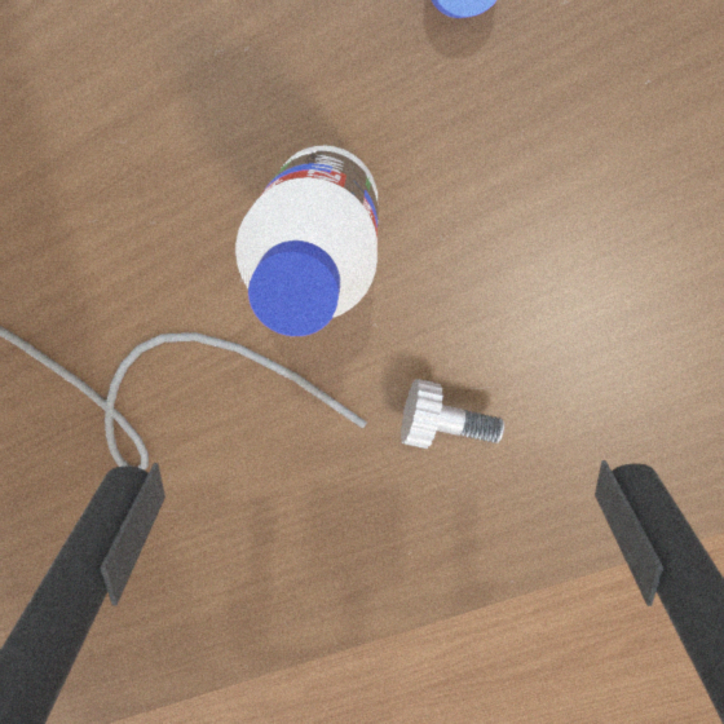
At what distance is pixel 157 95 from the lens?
11.77 inches

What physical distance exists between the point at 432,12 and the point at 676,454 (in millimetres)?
295

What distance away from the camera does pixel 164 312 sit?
0.35m

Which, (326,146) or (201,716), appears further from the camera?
(201,716)

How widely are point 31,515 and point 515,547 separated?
33.7 centimetres

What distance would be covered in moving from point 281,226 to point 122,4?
15.5cm

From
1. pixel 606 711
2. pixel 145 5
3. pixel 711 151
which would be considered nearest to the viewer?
pixel 145 5

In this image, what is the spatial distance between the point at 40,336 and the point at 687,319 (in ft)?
1.22

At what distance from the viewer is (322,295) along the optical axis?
0.20 metres

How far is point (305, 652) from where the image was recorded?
0.49m

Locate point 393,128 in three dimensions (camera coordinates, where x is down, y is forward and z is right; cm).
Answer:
(-11.5, 30.3, 1.6)

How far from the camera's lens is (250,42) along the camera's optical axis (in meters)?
0.29

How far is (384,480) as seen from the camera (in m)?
0.41

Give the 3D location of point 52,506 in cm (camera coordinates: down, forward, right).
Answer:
(9.9, 42.4, -21.3)

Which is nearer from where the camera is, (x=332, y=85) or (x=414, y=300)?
(x=332, y=85)

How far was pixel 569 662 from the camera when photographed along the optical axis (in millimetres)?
1634

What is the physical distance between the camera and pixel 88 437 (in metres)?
0.40
